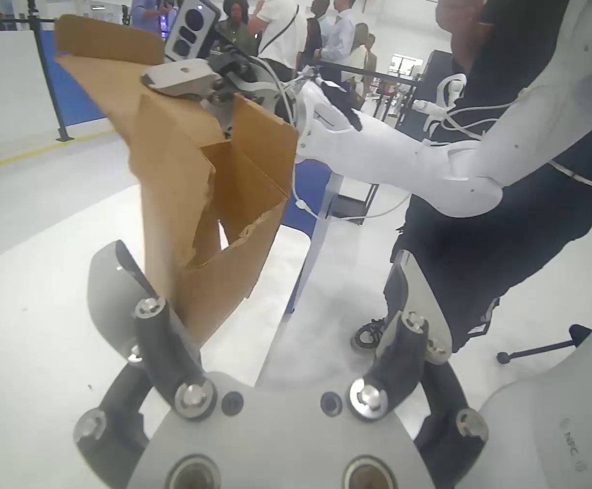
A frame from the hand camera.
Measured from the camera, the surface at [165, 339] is 7.0 cm away.
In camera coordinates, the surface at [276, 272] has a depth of 53.8 cm.
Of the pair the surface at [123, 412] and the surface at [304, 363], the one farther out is the surface at [304, 363].
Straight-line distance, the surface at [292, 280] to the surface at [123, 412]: 46.5 cm.
